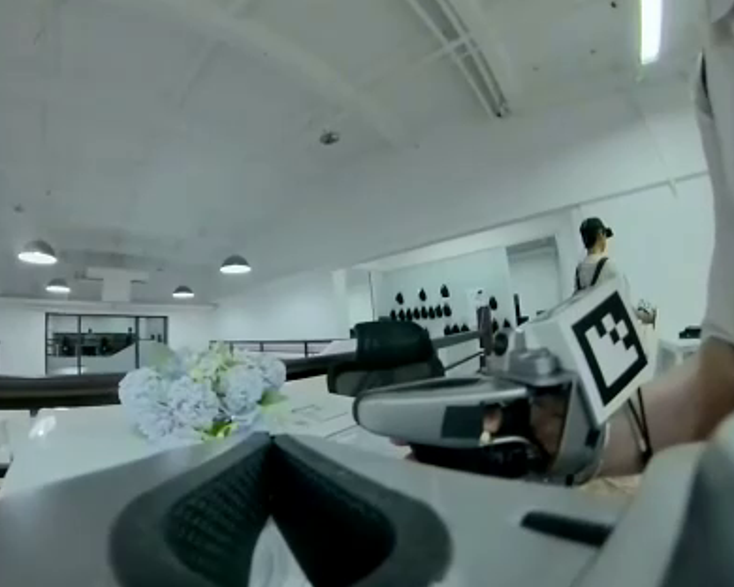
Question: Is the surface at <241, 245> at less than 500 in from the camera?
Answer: yes

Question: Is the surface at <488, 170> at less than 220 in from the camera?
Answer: yes

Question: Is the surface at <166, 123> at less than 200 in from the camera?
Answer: yes

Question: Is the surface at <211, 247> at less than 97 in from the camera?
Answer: no

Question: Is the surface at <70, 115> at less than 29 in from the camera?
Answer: no

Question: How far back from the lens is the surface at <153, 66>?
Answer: The camera is 1.652 m from the surface at <153, 66>.

